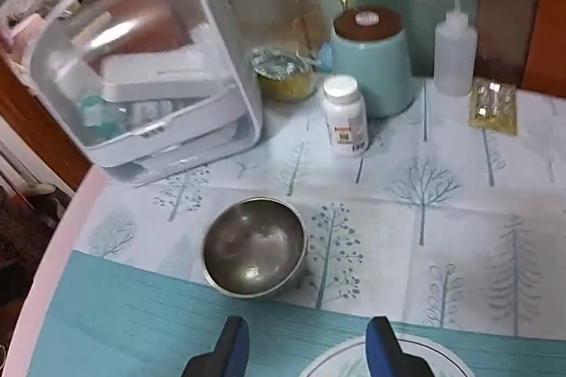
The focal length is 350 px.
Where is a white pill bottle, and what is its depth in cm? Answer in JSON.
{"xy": [346, 116], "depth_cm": 38.4}
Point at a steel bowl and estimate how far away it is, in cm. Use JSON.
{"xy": [254, 247], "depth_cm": 37.1}
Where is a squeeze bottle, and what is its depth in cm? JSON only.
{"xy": [456, 50], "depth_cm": 40.4}
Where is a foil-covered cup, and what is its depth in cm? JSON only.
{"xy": [284, 73], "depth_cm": 48.9}
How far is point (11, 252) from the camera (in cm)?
105.0
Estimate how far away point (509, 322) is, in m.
0.30
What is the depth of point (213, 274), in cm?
34.1
